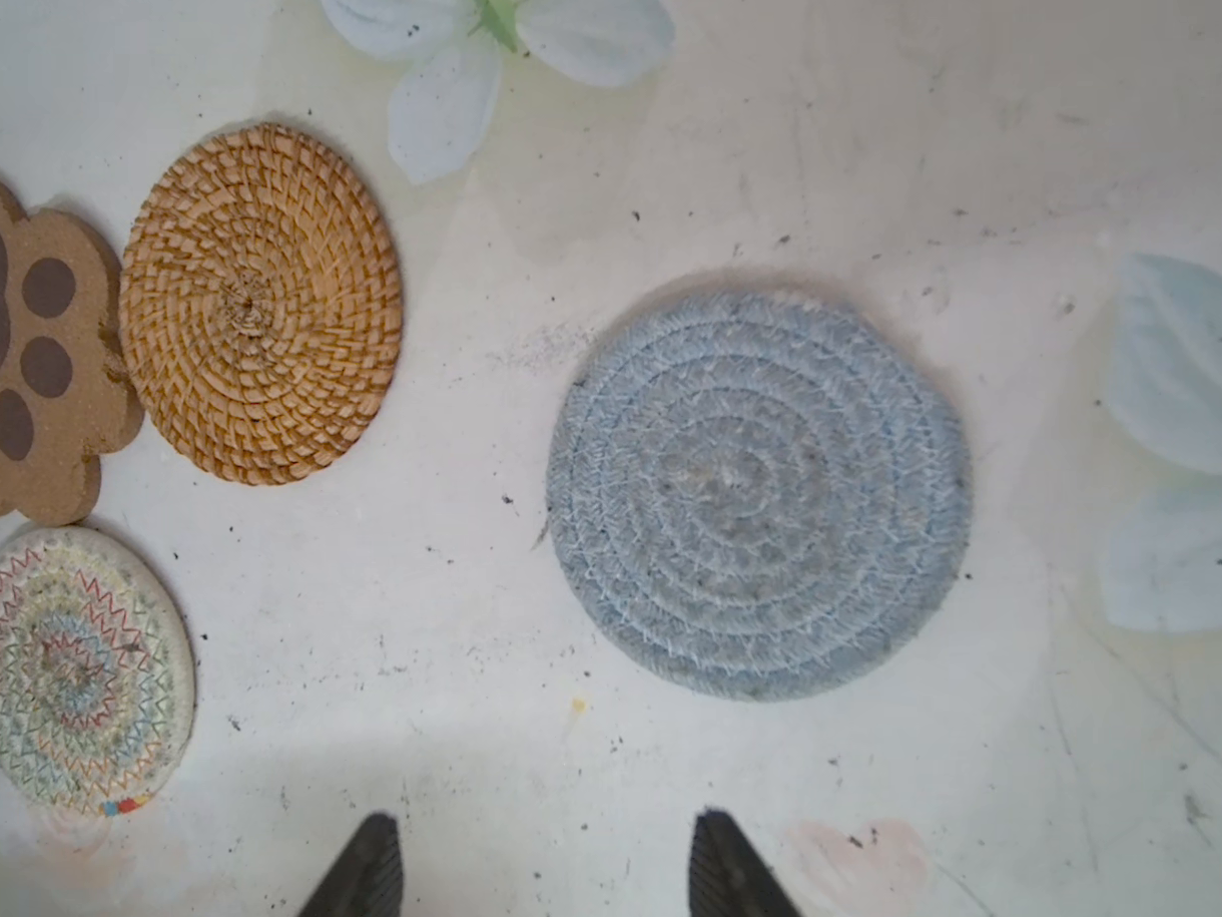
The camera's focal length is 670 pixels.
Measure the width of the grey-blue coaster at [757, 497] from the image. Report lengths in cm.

Around 10.9 centimetres.

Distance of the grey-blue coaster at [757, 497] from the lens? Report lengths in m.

Around 0.180 metres.

